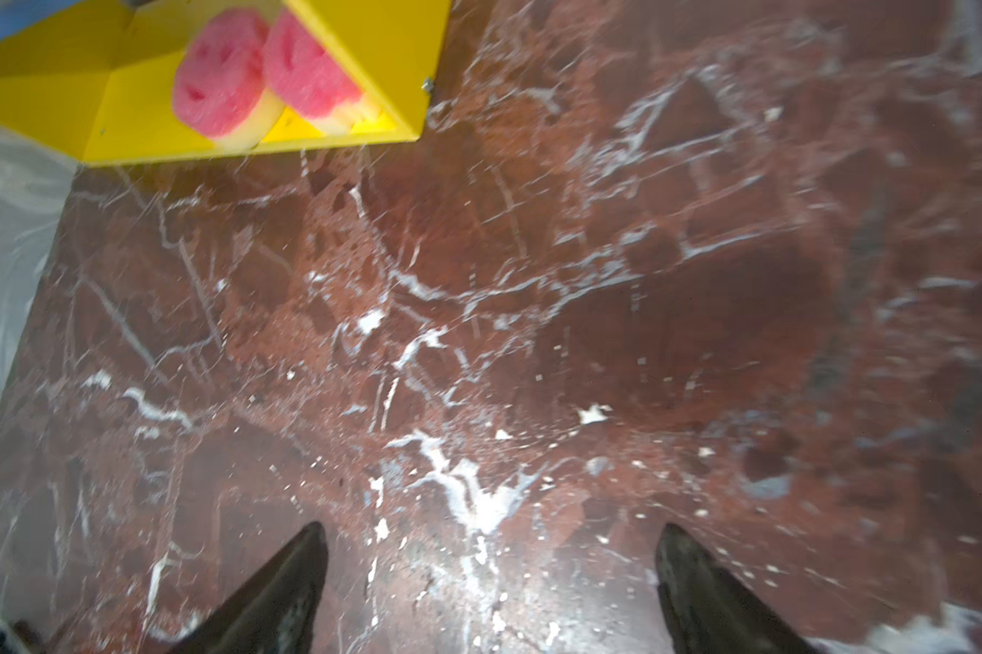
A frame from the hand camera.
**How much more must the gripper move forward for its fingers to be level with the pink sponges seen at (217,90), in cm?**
The pink sponges seen at (217,90): 28.2 centimeters.

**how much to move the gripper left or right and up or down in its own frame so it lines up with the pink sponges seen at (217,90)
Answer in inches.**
It's 8.2 inches left and 4.5 inches up in the gripper's frame.

